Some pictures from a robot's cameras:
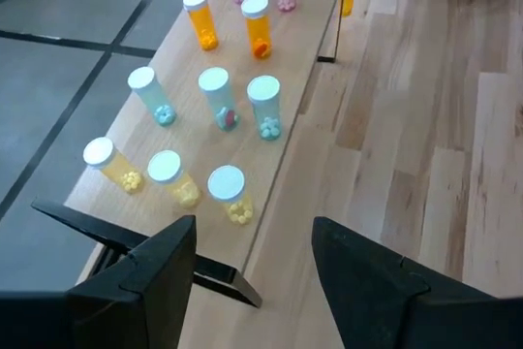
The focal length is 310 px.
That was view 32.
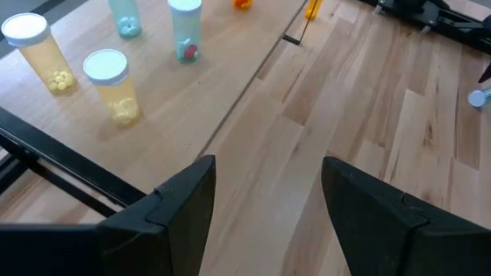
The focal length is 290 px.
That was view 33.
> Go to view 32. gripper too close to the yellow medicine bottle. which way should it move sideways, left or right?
right
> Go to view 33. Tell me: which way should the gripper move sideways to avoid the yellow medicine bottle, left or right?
right
